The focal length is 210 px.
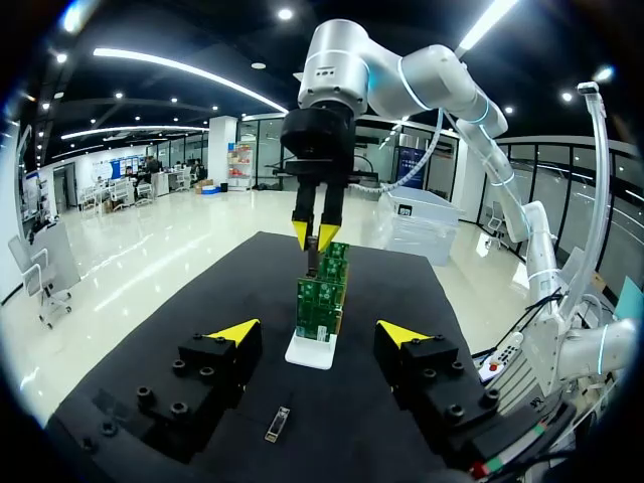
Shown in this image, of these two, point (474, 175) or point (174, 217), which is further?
point (474, 175)

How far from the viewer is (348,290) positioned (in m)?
0.535

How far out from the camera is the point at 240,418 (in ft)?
0.664

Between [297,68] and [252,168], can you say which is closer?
[297,68]

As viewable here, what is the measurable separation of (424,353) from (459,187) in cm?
590.7

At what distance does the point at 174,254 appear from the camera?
2152 millimetres

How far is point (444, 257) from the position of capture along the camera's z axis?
2324 mm

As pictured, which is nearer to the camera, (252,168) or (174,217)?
(174,217)

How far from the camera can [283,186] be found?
18.846 ft

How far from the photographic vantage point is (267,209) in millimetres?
4241

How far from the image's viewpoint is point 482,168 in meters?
4.160

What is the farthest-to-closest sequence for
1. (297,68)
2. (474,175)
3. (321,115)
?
(474,175), (297,68), (321,115)

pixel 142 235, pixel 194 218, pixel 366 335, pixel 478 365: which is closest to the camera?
pixel 366 335

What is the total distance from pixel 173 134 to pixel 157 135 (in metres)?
0.719

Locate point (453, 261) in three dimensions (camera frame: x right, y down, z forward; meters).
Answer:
(1.797, 0.223, 2.551)

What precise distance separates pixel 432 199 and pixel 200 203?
480.7cm

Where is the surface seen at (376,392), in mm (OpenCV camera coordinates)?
(83, 232, 266)

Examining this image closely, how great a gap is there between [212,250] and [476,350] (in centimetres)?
287.7

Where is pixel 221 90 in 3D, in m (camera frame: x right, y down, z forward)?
(-2.208, -3.353, 3.270)

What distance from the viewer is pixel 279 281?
54.5 cm

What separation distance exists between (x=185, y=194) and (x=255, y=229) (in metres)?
4.116

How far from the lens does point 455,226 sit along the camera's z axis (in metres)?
2.167

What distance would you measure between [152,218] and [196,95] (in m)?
2.848
